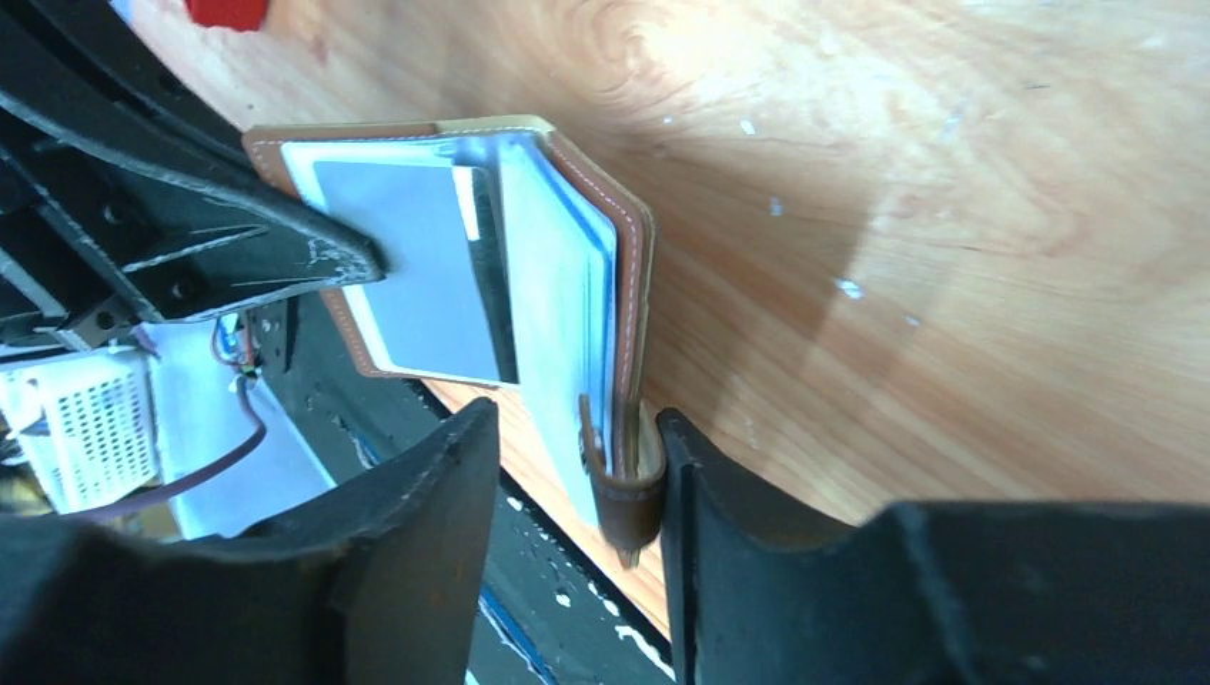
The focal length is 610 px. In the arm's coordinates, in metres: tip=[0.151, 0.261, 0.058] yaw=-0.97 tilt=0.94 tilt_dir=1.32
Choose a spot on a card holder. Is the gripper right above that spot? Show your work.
Card holder: pixel (624, 478)
Spot straight below the gripper: (581, 410)
Offset right in the picture ≈ 0.025 m
Offset up in the picture ≈ -0.006 m
Picture right, in the arm's axes = (cos(yaw), sin(yaw)) = (cos(-0.97), sin(-0.97)) = (0.565, -0.825)
Picture up, in the arm's axes = (-sin(yaw), cos(yaw)) = (0.825, 0.565)
Move = offset right × picture right + offset up × picture up = 0.025 × (0.565, -0.825) + (-0.006) × (0.825, 0.565) = (0.009, -0.024) m
New position = tip + move = (0.151, 0.261) + (0.009, -0.024) = (0.160, 0.237) m
Length of the move = √(0.009² + (-0.024)²) = 0.026 m
Lined up (within 0.02 m)? 0.026 ≥ 0.02, so no
